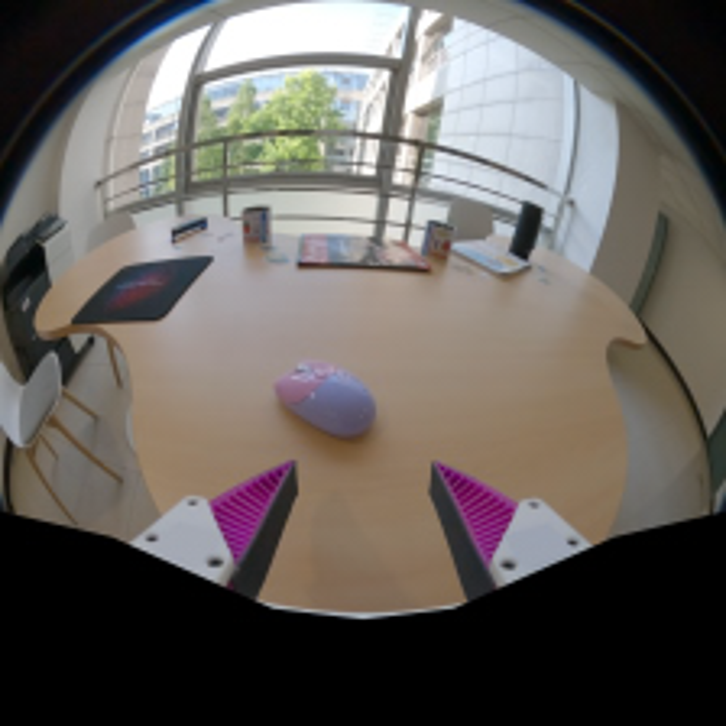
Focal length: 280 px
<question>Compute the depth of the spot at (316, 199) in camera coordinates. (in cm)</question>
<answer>170</answer>
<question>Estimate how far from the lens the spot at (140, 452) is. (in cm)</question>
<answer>20</answer>
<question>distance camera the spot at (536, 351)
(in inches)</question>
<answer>16</answer>
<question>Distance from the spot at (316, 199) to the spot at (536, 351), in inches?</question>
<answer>71</answer>
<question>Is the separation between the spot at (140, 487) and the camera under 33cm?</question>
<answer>Yes</answer>
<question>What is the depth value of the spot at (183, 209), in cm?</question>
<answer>157</answer>
